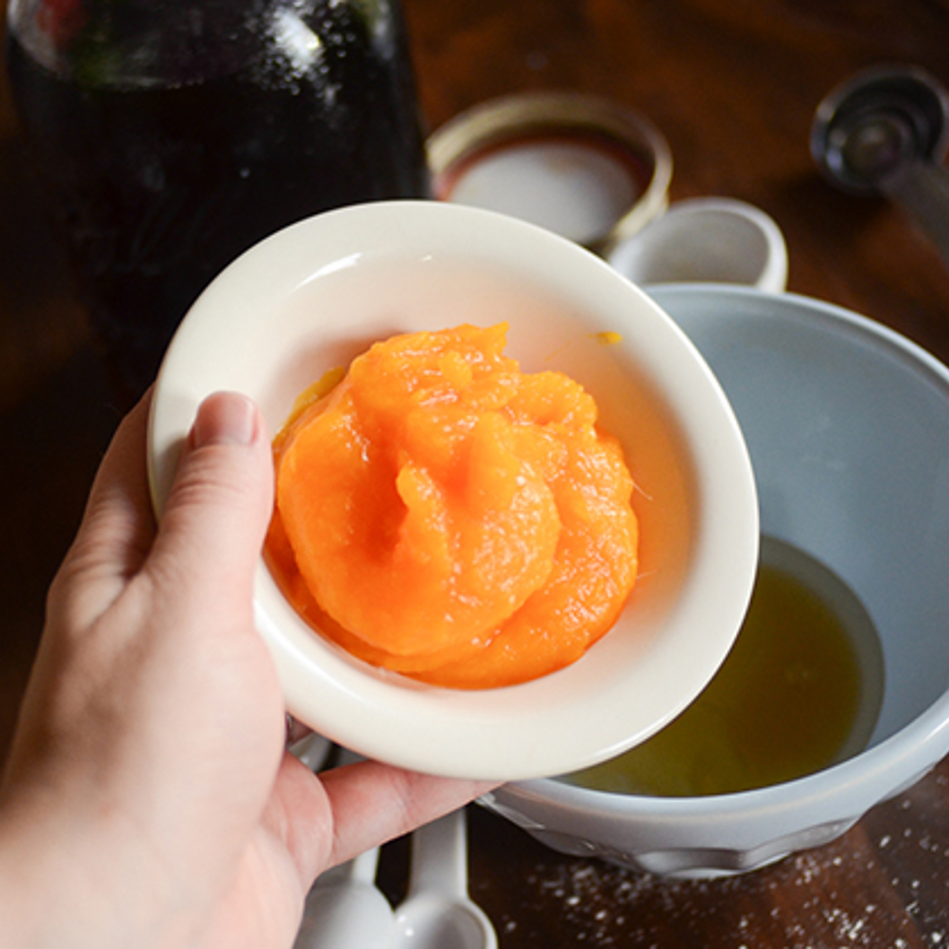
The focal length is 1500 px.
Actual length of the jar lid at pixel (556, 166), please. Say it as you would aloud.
seven centimetres
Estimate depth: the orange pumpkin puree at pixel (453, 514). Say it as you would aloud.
twenty-seven centimetres
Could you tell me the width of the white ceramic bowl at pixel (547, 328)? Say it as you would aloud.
twelve centimetres
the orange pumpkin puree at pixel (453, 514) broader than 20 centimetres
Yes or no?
no
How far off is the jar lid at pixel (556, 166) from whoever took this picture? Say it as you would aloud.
forty-six centimetres
